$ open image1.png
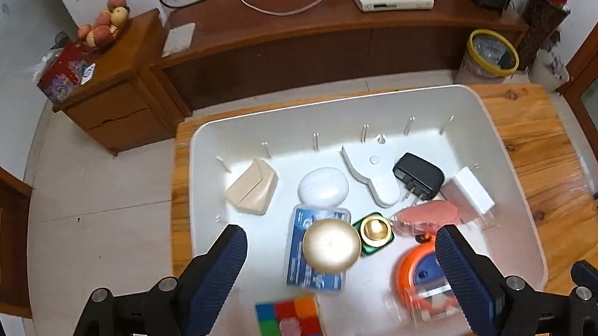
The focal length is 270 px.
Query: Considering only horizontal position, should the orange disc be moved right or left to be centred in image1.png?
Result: left
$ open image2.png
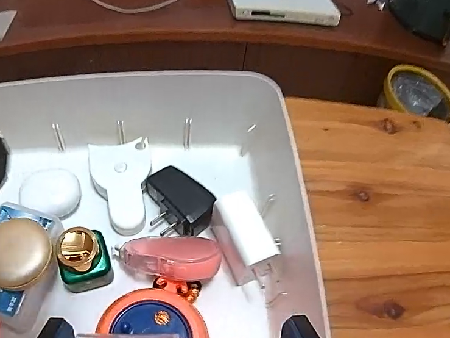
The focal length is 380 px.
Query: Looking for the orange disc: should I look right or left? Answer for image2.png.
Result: left
